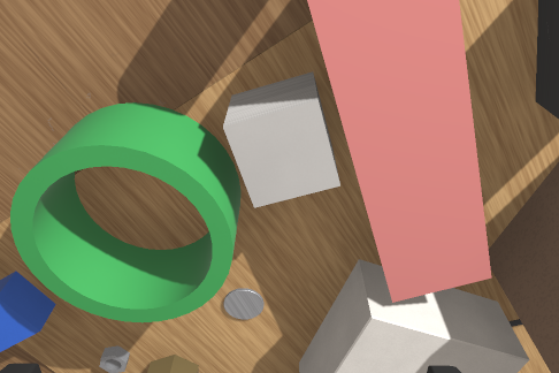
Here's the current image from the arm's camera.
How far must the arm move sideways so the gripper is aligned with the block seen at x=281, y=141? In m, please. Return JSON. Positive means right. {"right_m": 0.010}
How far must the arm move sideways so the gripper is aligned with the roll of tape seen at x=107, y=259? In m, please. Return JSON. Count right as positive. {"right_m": -0.082}
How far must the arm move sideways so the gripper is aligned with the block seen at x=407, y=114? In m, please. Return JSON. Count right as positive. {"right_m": 0.060}
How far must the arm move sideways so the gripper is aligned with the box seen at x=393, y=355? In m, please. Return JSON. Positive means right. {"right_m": 0.068}
